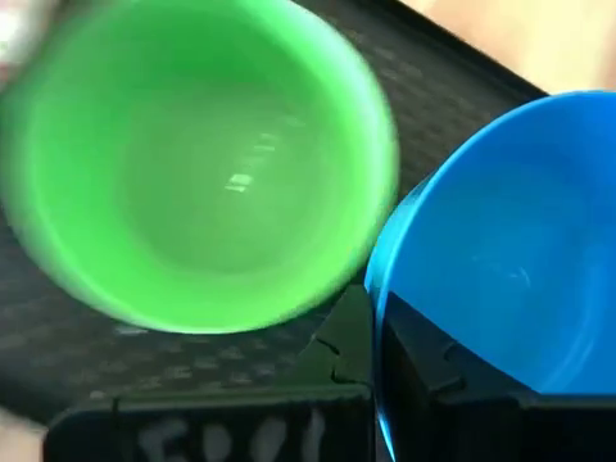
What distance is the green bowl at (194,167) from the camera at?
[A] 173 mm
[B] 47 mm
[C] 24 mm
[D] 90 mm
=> A
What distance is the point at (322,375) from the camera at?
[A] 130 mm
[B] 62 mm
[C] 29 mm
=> B
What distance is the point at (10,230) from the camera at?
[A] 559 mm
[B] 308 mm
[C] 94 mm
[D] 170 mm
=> D
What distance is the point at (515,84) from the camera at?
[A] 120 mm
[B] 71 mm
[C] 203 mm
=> C
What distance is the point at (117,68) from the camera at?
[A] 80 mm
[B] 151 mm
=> B
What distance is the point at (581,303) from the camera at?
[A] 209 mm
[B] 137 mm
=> B
